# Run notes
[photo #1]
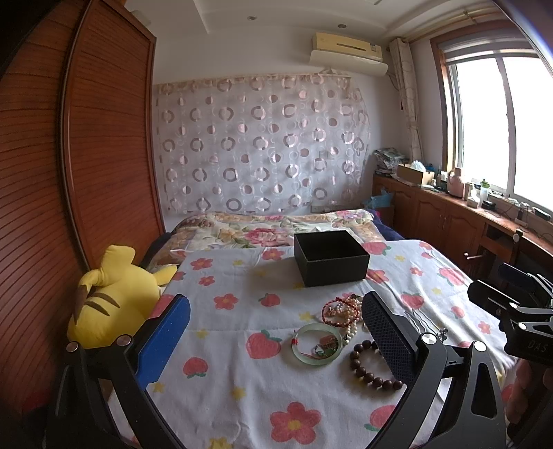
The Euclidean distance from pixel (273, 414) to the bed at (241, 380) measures 6.1 centimetres.
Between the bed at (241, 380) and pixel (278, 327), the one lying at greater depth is pixel (278, 327).
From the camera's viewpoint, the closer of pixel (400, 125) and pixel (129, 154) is pixel (129, 154).
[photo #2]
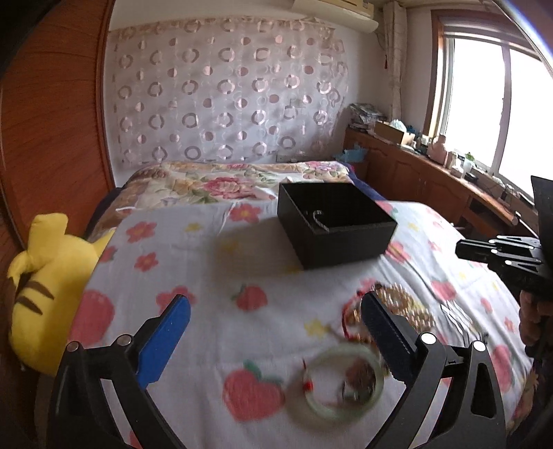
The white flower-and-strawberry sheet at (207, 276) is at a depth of 22.8 centimetres.
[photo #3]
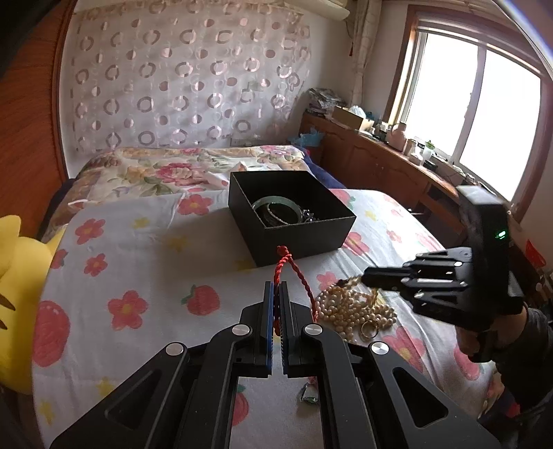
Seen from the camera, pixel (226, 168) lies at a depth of 103.9 centimetres.
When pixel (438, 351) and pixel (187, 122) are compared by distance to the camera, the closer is pixel (438, 351).
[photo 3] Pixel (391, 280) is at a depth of 18.7 centimetres.
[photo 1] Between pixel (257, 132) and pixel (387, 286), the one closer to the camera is pixel (387, 286).
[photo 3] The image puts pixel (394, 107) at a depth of 151.2 centimetres.
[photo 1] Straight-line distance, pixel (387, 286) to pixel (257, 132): 198.8 centimetres.
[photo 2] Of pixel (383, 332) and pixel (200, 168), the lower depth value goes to pixel (383, 332).
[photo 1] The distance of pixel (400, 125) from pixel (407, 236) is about 135.2 centimetres.
